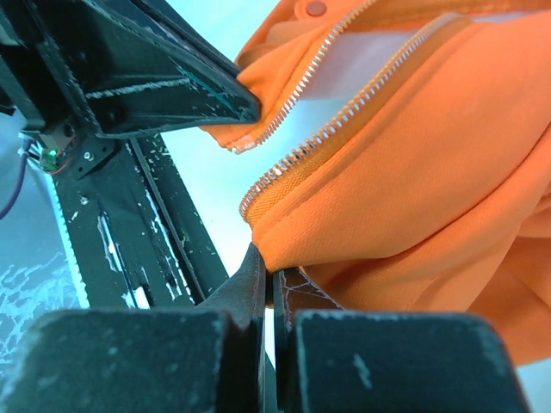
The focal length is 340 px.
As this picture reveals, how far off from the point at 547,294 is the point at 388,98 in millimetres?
169

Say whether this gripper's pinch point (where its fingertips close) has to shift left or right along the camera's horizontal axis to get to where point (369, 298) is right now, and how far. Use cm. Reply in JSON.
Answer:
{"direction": "right", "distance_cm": 3.8}

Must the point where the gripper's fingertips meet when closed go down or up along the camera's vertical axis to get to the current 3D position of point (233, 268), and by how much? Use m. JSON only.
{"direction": "down", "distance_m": 0.038}

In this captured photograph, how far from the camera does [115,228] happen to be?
14.18 inches

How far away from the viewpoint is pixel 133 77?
151 millimetres

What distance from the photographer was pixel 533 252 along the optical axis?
19.4 centimetres

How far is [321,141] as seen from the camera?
3.90 inches

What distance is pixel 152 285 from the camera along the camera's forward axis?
329mm

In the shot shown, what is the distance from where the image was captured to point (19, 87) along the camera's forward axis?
13.6 centimetres

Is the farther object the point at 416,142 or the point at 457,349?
the point at 416,142

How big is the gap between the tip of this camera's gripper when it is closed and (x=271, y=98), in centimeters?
6.7

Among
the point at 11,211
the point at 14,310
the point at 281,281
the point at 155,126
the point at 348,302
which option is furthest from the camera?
the point at 11,211

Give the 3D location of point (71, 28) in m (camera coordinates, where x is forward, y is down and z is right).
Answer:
(0.135, -0.073, -0.083)

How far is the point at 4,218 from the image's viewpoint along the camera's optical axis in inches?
17.11

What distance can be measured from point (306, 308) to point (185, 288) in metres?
0.261

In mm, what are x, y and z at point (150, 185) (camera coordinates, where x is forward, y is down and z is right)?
(362, -24, -135)

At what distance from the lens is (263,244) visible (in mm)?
104

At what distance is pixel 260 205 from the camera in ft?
0.338

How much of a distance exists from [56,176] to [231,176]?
0.802 ft

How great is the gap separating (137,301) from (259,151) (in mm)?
191

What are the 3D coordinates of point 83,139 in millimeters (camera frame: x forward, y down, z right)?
(400, -81, -230)

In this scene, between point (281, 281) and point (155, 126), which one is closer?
point (281, 281)

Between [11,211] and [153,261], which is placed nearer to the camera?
[153,261]

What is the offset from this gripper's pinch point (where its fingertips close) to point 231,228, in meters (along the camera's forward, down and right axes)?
(0.163, 0.002, -0.039)

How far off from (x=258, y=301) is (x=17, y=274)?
0.446m

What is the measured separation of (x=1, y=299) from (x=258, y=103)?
435 millimetres

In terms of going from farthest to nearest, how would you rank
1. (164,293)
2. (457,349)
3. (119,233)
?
(119,233)
(164,293)
(457,349)
